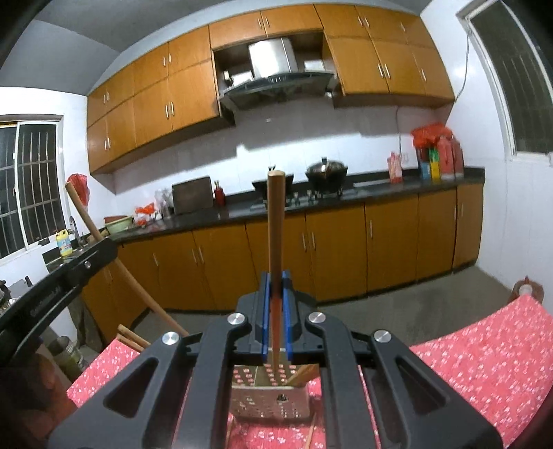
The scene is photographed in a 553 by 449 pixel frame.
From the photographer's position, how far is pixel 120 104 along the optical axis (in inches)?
53.85

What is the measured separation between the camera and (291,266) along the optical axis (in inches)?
54.42

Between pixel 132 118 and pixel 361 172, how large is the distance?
2111 mm

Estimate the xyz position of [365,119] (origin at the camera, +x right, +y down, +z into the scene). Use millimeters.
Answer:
(803, -945, 1603)

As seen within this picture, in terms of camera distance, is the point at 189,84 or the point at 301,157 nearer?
the point at 189,84

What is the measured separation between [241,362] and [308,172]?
4.916 feet

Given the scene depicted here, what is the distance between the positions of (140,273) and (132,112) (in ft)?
4.727

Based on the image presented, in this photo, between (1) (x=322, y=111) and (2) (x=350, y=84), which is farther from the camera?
(1) (x=322, y=111)

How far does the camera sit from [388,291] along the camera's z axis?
141.8cm

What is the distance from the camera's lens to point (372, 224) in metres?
1.264

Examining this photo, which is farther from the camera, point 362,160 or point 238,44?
point 362,160

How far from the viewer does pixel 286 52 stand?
1243 millimetres

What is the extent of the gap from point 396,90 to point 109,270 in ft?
8.687

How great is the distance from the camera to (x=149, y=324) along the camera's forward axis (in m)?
1.465

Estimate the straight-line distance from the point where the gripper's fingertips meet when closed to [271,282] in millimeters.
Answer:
22

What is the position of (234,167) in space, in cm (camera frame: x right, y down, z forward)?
(-36.6, -51.6, 181.8)

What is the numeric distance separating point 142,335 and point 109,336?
0.293 m

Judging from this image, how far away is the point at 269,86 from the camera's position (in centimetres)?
124.6

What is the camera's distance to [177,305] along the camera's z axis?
157.5 centimetres

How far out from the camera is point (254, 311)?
0.283 feet

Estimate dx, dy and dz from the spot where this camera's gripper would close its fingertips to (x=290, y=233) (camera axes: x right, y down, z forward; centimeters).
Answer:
(9.3, 1.3, 119.5)

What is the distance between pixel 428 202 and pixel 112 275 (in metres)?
2.434

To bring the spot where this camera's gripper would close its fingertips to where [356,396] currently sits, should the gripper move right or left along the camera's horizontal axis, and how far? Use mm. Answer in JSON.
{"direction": "right", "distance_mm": 22}

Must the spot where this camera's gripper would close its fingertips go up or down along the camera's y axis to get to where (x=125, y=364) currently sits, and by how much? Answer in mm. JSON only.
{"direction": "down", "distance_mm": 316}

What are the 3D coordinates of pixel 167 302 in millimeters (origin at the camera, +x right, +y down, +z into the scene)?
(-938, 663, 1579)
